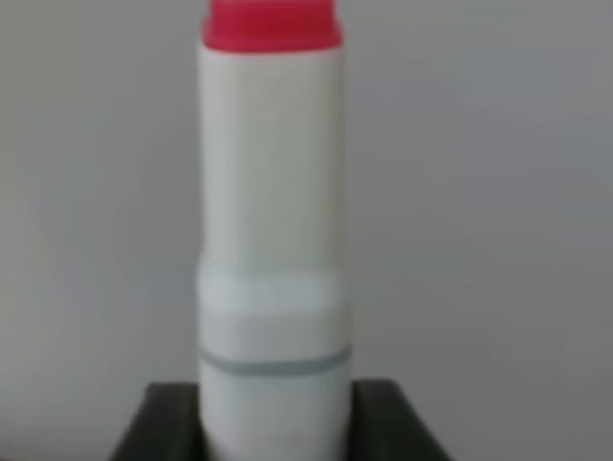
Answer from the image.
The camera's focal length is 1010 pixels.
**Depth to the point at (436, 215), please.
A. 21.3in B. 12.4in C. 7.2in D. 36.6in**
B

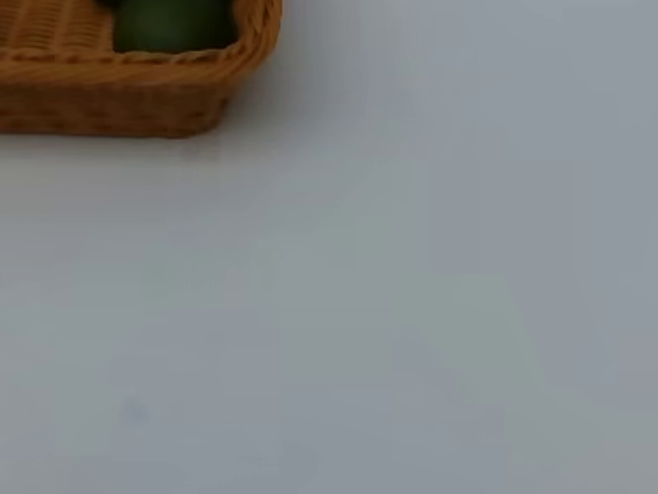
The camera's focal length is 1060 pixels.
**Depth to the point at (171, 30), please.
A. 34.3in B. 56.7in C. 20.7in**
C

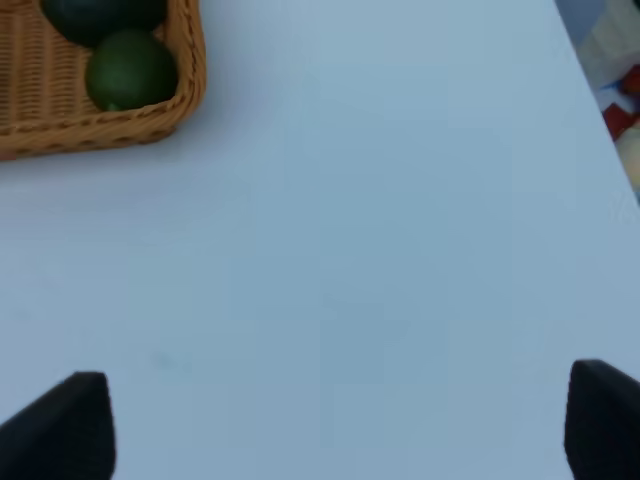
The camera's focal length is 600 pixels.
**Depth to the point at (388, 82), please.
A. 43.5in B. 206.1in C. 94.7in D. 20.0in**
D

